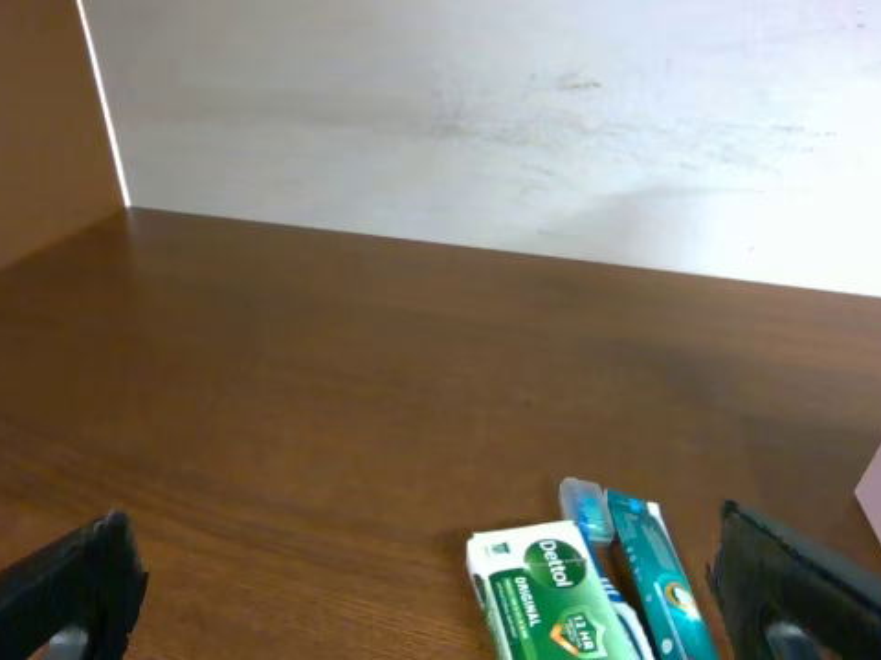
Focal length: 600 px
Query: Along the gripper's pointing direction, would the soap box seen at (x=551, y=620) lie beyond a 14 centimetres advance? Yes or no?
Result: No
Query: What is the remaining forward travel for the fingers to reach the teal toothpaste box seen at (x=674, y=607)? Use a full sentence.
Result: Counting only the direction the gripper points, the teal toothpaste box seen at (x=674, y=607) is ahead of the jaw tips by 10.6 centimetres.
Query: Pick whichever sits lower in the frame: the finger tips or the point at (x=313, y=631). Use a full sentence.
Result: In the frame, the point at (x=313, y=631) appears lower than the finger tips.
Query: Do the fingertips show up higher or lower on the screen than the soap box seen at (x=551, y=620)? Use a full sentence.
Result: The fingertips are higher in the photo.
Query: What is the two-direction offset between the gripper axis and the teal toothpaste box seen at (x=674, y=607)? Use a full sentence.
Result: For the TCP to aim directly at the teal toothpaste box seen at (x=674, y=607), the required in-plane correction is 10.4 centimetres right and 14.7 centimetres down.
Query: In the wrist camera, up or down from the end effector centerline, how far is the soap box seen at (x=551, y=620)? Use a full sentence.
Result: Measured in the wrist cam image, the soap box seen at (x=551, y=620)'s vertical distance from the end effector's aim line is 13.6 centimetres down.
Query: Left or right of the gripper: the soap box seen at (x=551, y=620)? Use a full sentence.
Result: The lateral correction needed for the soap box seen at (x=551, y=620) is to the right.
